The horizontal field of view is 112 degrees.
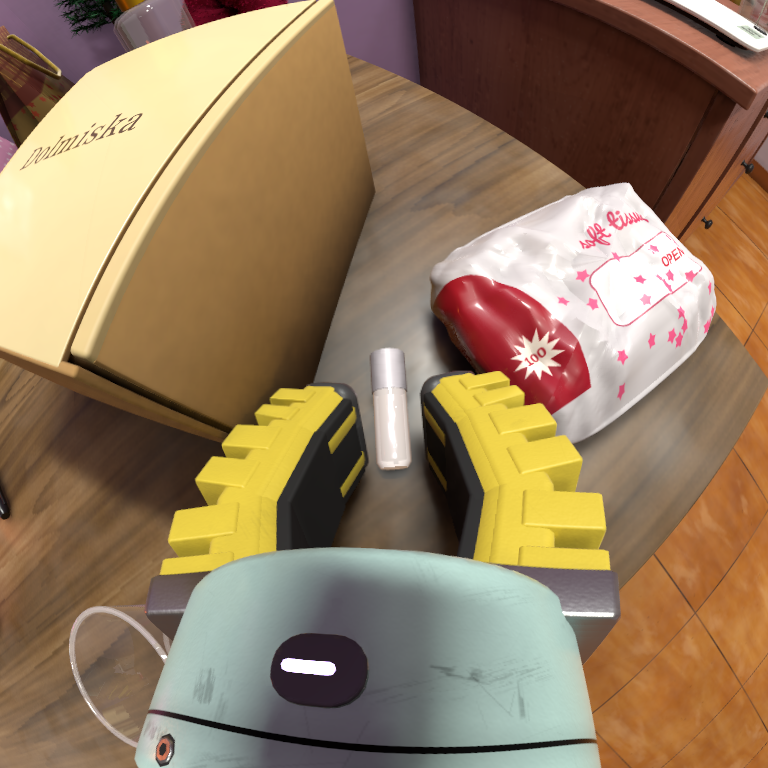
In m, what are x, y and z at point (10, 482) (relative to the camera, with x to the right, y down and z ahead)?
(-0.236, 0.062, 0.164)

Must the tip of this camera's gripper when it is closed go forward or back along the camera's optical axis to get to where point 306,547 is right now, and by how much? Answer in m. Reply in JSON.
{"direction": "back", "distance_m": 0.034}

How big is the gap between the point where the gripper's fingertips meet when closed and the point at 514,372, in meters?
0.043

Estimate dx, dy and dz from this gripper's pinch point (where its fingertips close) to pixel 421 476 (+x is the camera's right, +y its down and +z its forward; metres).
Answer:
(0.011, 0.017, 0.024)

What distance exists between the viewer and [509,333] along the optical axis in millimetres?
118

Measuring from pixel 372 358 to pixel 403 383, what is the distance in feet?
0.050

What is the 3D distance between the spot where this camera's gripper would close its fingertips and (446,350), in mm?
53

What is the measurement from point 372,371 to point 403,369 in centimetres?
1.1

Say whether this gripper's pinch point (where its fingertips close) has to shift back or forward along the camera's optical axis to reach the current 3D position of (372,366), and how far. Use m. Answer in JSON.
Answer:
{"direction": "forward", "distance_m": 0.029}

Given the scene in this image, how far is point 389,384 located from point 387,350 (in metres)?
0.013

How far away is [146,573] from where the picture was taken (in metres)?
0.140

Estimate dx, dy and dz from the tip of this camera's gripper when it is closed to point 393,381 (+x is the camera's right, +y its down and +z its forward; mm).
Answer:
(1, -18, 24)

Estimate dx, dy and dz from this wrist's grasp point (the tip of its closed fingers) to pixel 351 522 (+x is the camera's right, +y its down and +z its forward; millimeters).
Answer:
(-14, 34, 22)

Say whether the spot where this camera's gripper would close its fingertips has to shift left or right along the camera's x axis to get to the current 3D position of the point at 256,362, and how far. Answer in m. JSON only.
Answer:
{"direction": "left", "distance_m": 0.039}

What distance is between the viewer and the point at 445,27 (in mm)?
349

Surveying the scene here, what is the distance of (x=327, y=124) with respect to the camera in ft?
0.375

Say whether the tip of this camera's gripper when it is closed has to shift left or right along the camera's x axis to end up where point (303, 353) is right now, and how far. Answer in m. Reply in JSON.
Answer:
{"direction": "left", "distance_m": 0.032}

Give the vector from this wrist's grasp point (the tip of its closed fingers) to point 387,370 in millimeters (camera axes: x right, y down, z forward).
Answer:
(-1, -22, 25)

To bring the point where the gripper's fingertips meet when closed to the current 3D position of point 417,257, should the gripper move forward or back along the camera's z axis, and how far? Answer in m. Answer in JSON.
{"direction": "forward", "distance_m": 0.053}

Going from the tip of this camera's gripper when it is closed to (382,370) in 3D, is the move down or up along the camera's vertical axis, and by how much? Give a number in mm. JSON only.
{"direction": "up", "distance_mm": 22}
